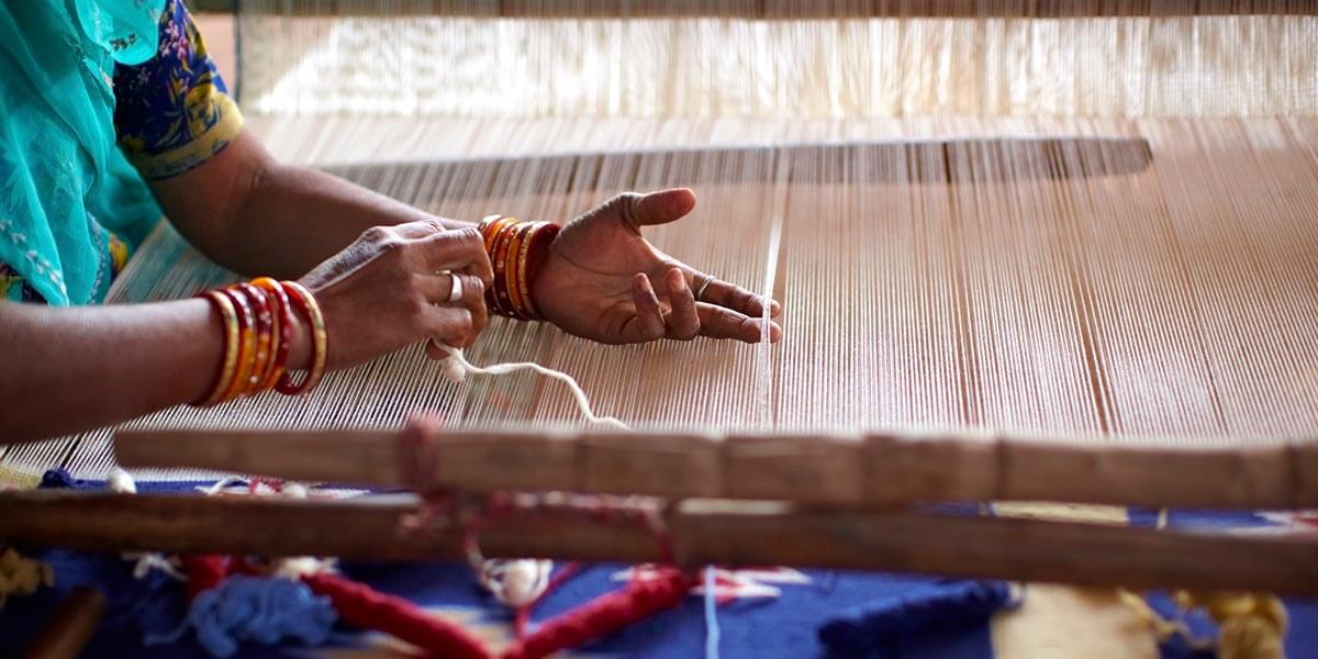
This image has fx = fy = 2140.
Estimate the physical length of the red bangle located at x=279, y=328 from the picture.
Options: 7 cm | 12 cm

7 cm

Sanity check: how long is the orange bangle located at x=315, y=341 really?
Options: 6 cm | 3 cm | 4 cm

6 cm

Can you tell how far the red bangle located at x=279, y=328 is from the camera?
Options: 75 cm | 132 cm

132 cm

